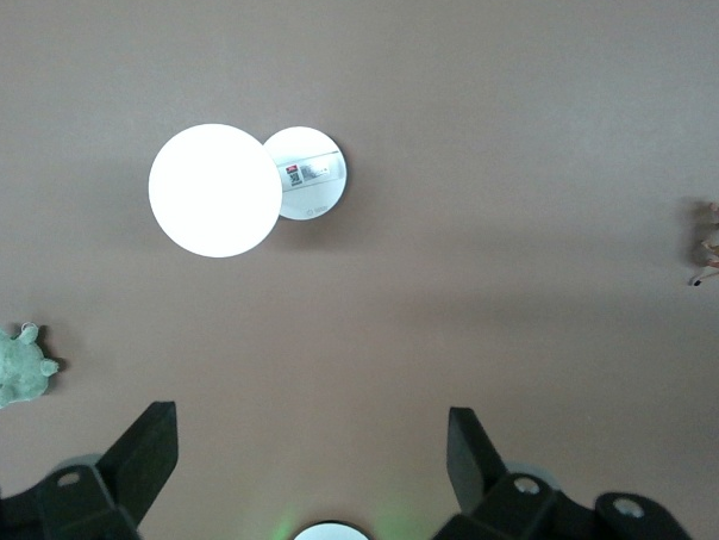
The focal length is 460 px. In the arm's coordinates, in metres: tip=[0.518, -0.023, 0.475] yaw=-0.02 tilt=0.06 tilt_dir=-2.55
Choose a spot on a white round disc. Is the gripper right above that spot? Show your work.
White round disc: pixel (214, 188)
Where the gripper would land: (351, 262)
Error right in the image ≈ -0.113 m
Error up in the image ≈ 0.096 m
Image right, in the arm's axes = (cos(yaw), sin(yaw)) = (cos(-0.02), sin(-0.02)) = (1.000, -0.020)
Image up, in the arm's axes = (-sin(yaw), cos(yaw)) = (0.020, 1.000)
Move = error right * image right + error up * image up = -0.113 * (1.000, -0.020) + 0.096 * (0.020, 1.000) = (-0.111, 0.098) m
Target = tip + move = (0.518, -0.023) + (-0.111, 0.098) = (0.407, 0.075) m
Length of the move = sqrt((-0.111)^2 + 0.098^2) = 0.148 m
Lined up (within 0.02 m)? 0.148 >= 0.02, so no
